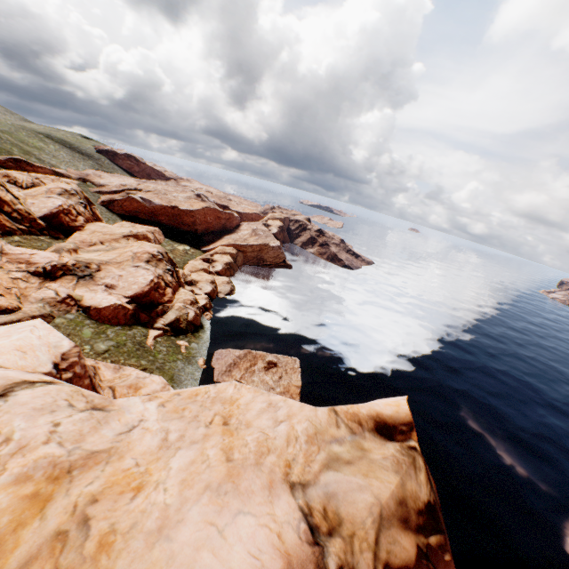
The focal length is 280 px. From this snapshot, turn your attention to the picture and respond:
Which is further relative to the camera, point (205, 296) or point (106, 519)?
point (205, 296)

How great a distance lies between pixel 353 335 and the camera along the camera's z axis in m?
60.3

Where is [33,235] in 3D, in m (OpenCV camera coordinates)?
(-40.66, -7.99, 46.06)

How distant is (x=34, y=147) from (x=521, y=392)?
133 m

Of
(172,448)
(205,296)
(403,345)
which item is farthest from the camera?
(403,345)

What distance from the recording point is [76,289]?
3938 cm

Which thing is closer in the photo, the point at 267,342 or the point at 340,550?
the point at 340,550

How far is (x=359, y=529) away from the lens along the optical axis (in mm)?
8469

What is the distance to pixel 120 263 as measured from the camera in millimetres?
46281

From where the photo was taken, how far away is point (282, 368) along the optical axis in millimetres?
42531

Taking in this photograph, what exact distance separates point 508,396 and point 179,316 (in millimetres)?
62470

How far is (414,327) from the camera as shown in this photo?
72.8m

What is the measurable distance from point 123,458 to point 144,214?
259 ft

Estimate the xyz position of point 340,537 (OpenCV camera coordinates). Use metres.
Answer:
(1.57, 7.14, 8.03)

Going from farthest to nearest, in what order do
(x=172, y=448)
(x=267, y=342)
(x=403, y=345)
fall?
(x=403, y=345)
(x=267, y=342)
(x=172, y=448)

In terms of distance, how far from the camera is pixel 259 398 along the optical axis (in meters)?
11.8

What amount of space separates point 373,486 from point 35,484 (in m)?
9.63

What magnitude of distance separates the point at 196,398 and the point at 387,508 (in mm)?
7742

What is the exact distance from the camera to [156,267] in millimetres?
47219

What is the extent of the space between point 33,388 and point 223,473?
639cm

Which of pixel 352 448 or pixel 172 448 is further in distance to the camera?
pixel 352 448

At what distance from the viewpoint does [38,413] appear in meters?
8.01

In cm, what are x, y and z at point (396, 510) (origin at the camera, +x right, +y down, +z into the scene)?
(375, 761, 957)
